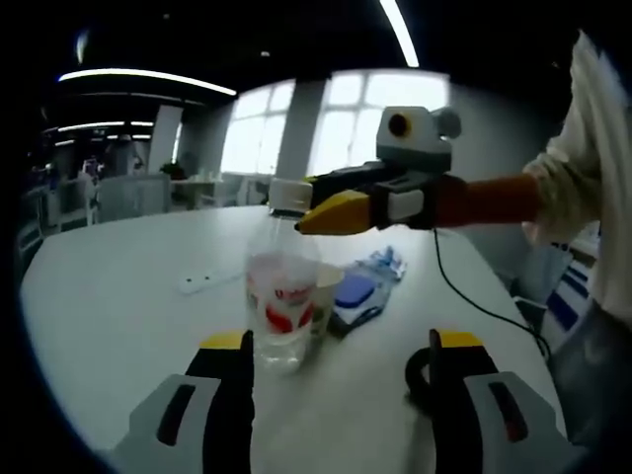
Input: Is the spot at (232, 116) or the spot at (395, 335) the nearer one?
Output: the spot at (395, 335)
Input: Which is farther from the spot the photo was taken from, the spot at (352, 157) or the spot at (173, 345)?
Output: the spot at (352, 157)
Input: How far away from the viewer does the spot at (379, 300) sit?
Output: roughly 13.4 inches
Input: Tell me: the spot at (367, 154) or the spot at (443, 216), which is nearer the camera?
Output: the spot at (443, 216)
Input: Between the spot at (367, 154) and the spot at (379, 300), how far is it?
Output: roughly 95.0 inches
